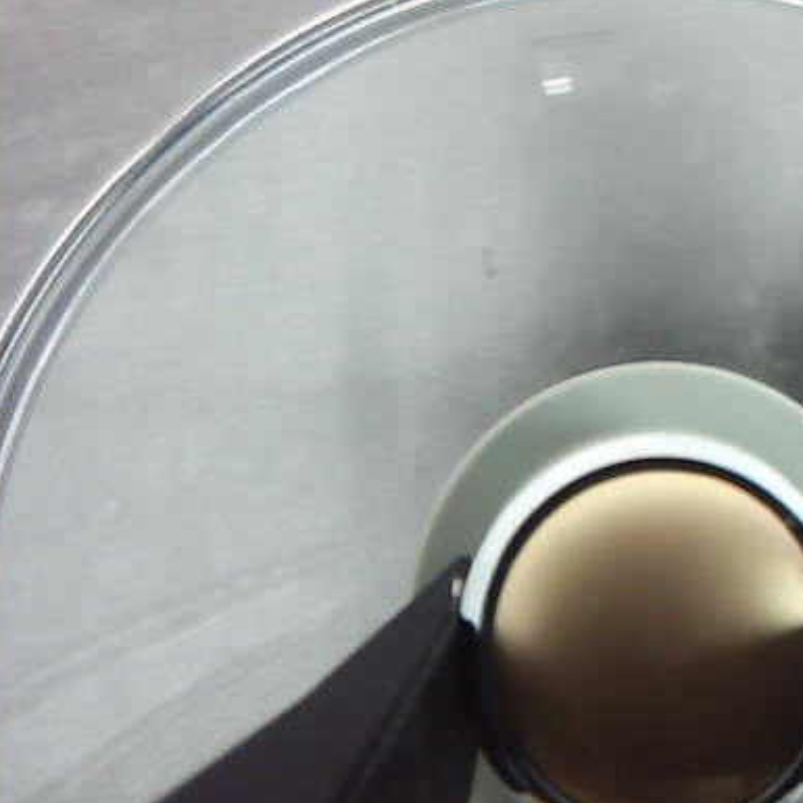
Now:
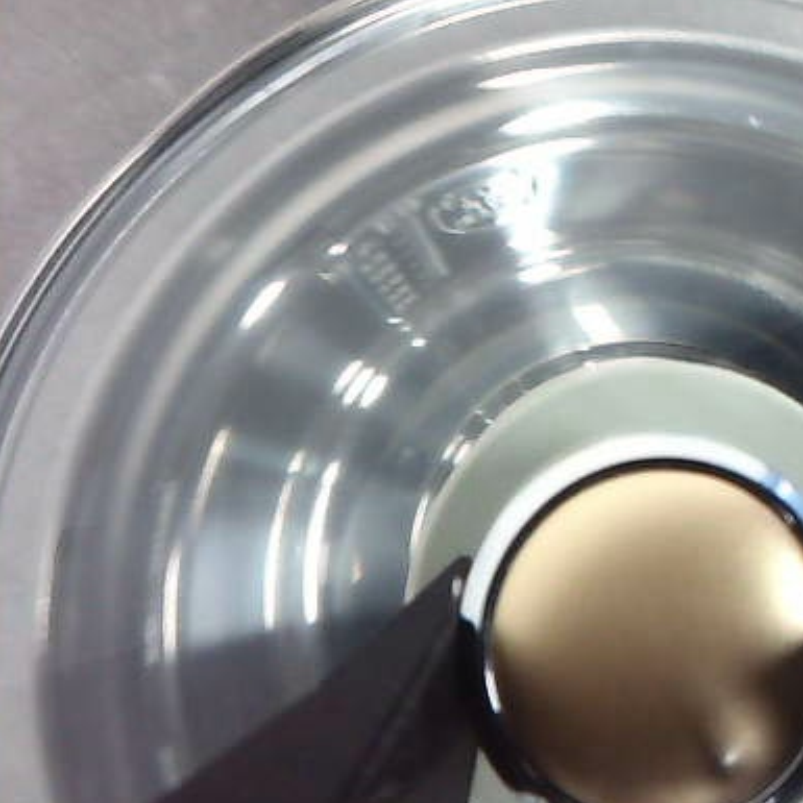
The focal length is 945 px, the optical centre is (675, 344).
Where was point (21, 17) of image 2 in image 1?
[740, 36]
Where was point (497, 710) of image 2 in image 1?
moved
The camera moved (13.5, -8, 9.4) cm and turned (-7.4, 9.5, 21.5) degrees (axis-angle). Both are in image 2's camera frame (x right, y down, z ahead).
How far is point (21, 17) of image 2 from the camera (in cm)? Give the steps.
In image 1: (740, 36)
Lens distortion: small
Without the rotation = (740, 36) rotated by (7.4, -9.5, -21.5) degrees = (436, -81)
Disparity in x = 436 - 21 = 415 px
Pixels from centre = 436 - 675 = -239 px
Depth = (focal length * move right - pixels from centre * move ahead) / disparity = (945 * 13.5 - (-239) * 9.4) / 415 = (12757.5 - (-2246.6)) / 415 = 15004.1 / 415 = 36.2 cm
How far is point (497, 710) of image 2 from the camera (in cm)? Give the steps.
In image 1: it moved, so can't triangulate
Depth by eye ≈ 9.7 cm
